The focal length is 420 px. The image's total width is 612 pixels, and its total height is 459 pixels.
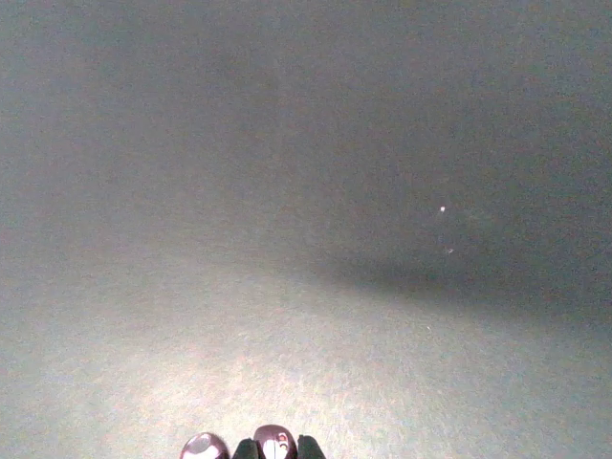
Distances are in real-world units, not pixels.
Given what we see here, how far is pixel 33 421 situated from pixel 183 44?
20.9 centimetres

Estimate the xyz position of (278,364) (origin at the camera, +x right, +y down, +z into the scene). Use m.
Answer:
(-0.013, 0.062, 0.188)

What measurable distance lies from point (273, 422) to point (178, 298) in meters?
0.07

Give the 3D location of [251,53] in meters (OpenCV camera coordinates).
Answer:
(-0.027, -0.085, 0.198)

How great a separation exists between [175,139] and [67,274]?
9.1 centimetres

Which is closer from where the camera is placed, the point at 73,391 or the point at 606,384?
the point at 606,384

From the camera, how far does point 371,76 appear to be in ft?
0.62

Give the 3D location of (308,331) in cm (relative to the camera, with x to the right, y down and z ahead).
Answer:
(0.1, 4.6, 18.7)

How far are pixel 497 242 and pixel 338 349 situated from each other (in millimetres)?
81

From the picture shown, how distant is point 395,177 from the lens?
186 millimetres

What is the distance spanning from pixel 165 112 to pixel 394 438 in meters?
0.18

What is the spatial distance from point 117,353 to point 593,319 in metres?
0.21

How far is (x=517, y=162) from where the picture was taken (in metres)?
0.18

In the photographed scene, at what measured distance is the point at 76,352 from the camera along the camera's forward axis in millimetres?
201

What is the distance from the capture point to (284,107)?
0.638 ft

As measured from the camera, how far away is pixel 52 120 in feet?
0.69

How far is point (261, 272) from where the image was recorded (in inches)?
7.54

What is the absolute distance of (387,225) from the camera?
185mm

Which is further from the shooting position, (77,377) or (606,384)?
(77,377)

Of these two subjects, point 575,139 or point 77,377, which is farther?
point 77,377

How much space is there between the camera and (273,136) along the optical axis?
0.638 feet
